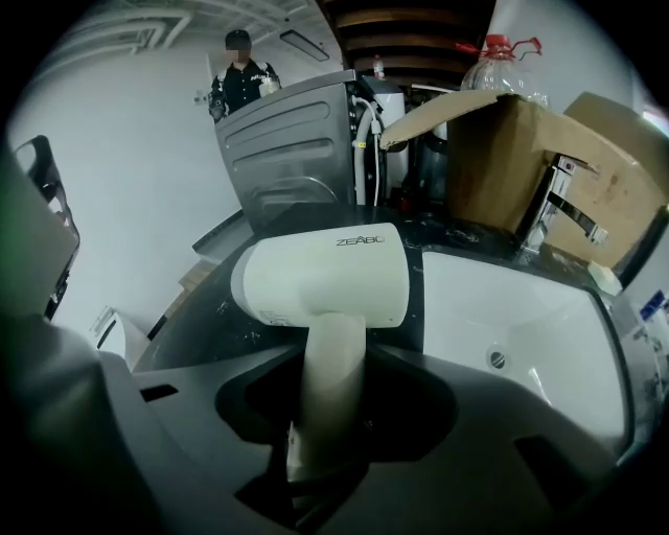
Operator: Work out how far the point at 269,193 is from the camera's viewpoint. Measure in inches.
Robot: Approx. 21.7 in
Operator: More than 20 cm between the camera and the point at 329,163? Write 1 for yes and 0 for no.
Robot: 1
